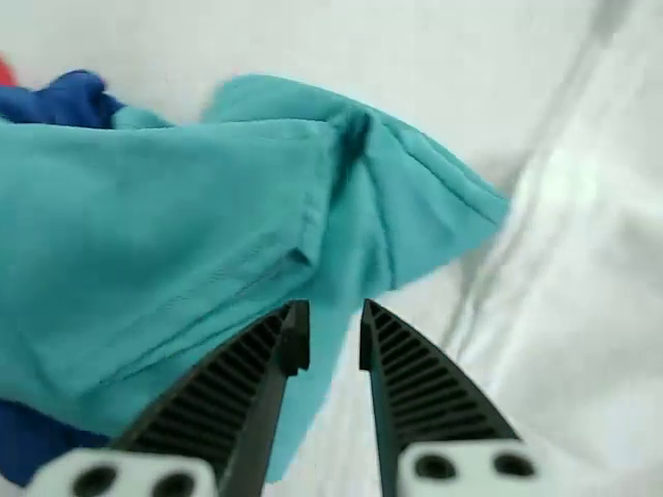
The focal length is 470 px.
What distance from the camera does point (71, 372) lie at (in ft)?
0.578

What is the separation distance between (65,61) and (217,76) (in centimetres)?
8.4

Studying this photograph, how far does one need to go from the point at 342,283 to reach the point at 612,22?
0.562 ft

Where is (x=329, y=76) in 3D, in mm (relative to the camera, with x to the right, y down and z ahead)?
(0, -82, 225)

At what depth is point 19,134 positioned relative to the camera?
17.1 centimetres

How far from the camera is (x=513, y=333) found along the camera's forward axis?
0.664ft

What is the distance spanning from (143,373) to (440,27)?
19.9 centimetres

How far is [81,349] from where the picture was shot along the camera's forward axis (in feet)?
0.585

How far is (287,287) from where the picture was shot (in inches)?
7.06

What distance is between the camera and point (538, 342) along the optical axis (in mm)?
201

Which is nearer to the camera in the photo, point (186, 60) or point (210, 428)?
point (210, 428)

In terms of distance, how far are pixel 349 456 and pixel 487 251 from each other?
109mm

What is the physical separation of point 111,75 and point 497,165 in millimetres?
197

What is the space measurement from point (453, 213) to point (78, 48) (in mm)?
213

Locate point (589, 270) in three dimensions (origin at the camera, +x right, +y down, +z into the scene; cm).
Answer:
(11.0, 1.0, 19.9)

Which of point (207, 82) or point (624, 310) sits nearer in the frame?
point (624, 310)

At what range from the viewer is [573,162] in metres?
0.204

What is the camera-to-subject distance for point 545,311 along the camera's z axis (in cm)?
20.1

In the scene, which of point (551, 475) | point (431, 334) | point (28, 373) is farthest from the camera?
point (431, 334)

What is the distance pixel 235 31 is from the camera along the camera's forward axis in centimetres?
23.5

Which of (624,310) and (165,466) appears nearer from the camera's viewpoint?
(165,466)

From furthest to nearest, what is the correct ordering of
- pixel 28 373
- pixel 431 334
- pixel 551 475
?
pixel 431 334 → pixel 28 373 → pixel 551 475

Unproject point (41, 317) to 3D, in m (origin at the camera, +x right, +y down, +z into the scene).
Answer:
(-0.108, 0.026, 0.175)
